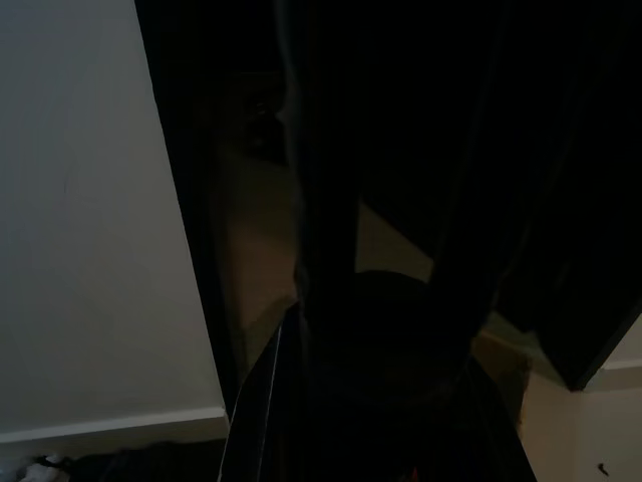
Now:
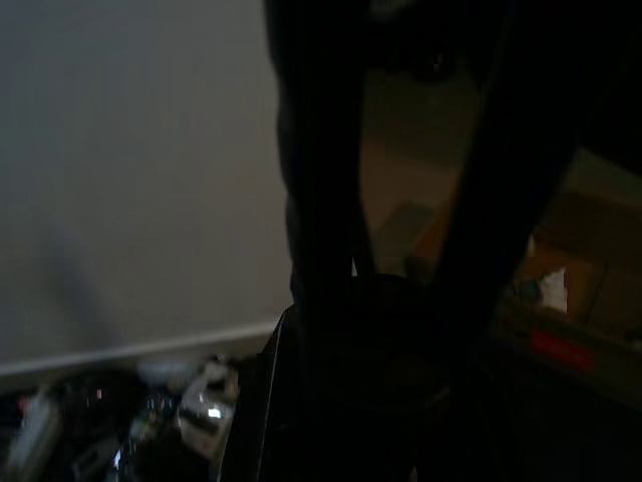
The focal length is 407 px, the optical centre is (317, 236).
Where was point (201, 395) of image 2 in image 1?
out of view
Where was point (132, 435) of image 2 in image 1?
out of view
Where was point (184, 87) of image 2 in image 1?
[55, 182]
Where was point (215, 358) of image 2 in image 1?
[42, 460]
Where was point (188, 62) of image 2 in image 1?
[64, 162]
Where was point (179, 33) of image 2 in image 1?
[58, 136]
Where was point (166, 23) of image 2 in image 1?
[46, 125]
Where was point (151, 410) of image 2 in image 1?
out of view
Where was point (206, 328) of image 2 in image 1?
[37, 423]
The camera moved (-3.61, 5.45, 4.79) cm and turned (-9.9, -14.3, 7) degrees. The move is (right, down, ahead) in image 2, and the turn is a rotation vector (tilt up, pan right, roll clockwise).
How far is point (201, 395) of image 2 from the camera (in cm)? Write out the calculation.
Match in image 1: out of view, so can't triangulate
Depth ~ 81.3 cm
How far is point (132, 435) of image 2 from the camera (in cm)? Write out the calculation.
Match in image 1: out of view, so can't triangulate
Depth ~ 78.2 cm
